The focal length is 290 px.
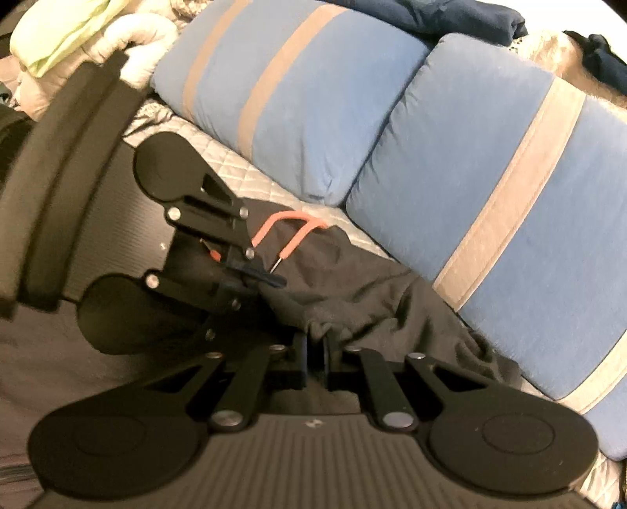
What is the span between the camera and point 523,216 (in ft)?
0.777

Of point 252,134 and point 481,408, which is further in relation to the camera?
point 252,134

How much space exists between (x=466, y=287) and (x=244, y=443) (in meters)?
0.302

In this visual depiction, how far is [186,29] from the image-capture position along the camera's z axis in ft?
1.527

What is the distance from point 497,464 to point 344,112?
39.1cm

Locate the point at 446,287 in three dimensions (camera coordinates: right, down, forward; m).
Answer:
(0.153, 0.025, 0.304)

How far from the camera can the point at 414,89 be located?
0.973 feet

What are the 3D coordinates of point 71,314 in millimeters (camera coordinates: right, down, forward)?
(-180, 38, 162)

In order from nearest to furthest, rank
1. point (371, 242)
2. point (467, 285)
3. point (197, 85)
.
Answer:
point (467, 285) < point (371, 242) < point (197, 85)

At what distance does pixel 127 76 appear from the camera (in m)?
0.454

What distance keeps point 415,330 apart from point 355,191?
238mm

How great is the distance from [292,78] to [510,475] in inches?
18.47

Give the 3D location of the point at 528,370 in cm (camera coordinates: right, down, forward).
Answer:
(24.5, 11.9, 24.6)

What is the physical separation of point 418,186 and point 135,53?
0.662 m

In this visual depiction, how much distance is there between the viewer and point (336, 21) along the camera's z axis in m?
0.336

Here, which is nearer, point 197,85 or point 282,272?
point 282,272

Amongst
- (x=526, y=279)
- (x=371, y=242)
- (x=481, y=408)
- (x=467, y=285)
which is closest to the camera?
(x=481, y=408)

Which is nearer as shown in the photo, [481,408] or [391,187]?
[481,408]

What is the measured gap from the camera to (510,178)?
24.1 centimetres

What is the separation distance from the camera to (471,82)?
0.254 m

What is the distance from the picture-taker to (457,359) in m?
0.177

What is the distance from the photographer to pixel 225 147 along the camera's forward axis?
1.635 feet

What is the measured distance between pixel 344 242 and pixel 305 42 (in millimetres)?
343
